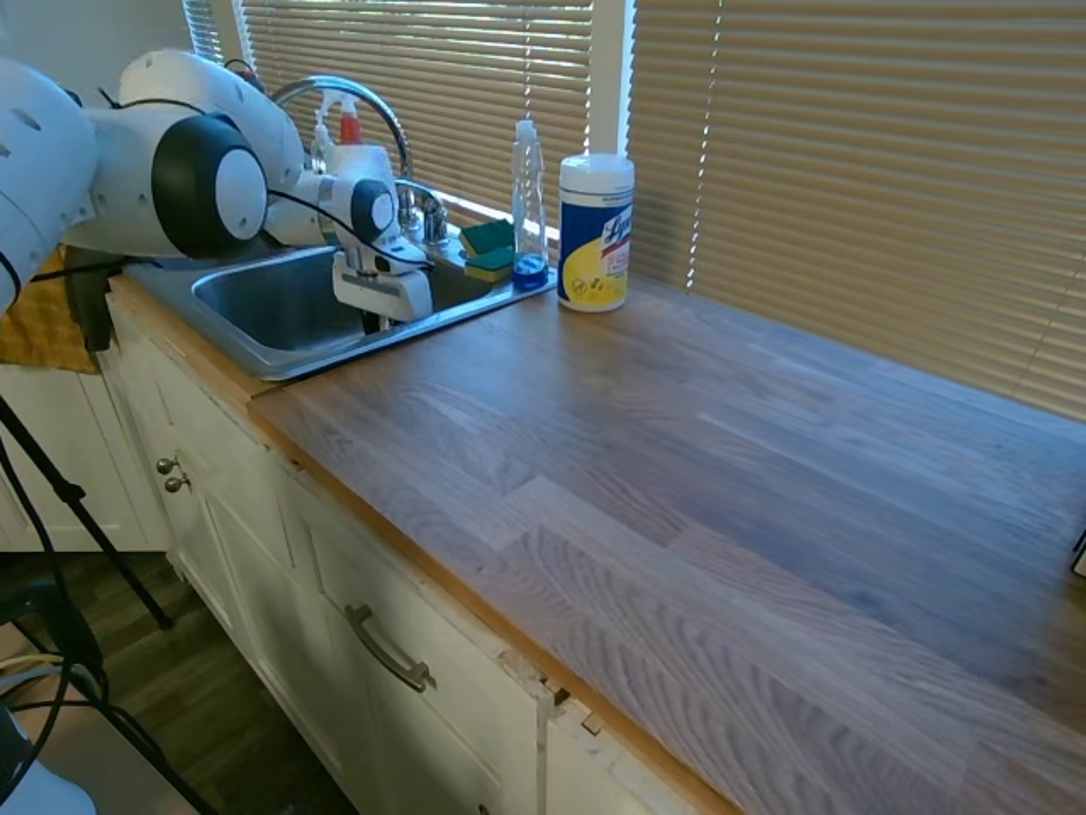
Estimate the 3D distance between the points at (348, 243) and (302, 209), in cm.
6.9
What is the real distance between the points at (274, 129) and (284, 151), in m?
0.03
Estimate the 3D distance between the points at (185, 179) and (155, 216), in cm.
3.8
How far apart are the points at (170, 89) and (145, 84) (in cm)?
2.2
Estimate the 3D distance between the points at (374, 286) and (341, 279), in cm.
8.1
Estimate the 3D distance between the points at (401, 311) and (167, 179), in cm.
54.3
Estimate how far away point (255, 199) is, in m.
0.52
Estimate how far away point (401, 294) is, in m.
1.00
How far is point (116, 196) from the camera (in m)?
0.48
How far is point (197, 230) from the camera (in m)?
0.49
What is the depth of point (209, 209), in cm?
48.7
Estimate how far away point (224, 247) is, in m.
0.51
